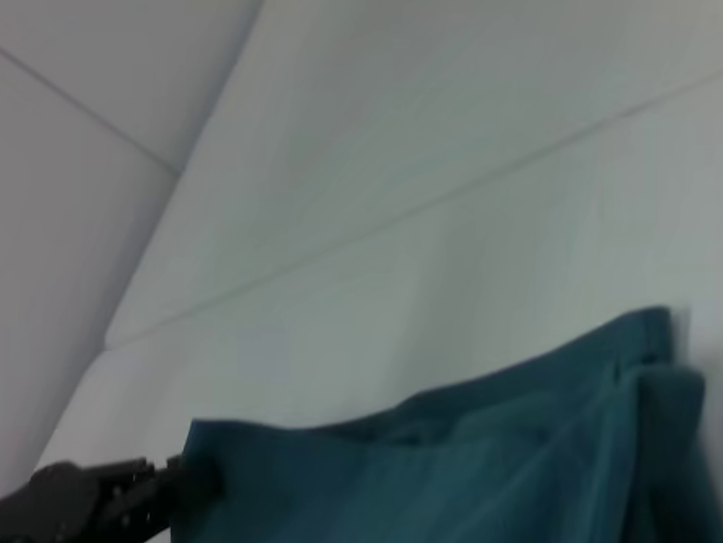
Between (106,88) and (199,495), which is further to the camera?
(106,88)

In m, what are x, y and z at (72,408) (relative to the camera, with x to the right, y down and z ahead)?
(-0.244, 0.116, 0.844)

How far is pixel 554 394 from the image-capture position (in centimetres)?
35.0

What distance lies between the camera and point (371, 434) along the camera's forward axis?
0.420 meters

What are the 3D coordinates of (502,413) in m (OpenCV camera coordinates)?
(0.053, 0.053, 0.362)

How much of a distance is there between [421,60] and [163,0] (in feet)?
1.571

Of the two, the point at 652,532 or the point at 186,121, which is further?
the point at 186,121

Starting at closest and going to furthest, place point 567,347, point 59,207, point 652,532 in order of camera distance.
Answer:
point 652,532 < point 567,347 < point 59,207

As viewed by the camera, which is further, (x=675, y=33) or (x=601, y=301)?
(x=675, y=33)

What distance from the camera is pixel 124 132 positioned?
38.91 inches

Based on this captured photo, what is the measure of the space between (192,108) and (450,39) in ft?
1.539

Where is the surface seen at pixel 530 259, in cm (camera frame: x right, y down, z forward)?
(7.4, -0.5, 42.6)

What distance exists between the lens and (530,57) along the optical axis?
1.747 ft

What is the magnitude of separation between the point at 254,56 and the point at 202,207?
220 mm

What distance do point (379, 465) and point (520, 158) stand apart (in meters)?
0.174

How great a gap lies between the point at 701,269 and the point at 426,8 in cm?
41.0

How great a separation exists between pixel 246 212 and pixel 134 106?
11.55 inches

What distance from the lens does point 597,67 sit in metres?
0.471

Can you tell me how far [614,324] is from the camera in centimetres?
34.7

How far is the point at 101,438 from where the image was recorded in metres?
0.744

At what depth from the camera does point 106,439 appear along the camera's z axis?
73.5 centimetres

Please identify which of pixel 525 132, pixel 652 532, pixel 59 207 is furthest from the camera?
pixel 59 207

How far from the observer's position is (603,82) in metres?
0.460
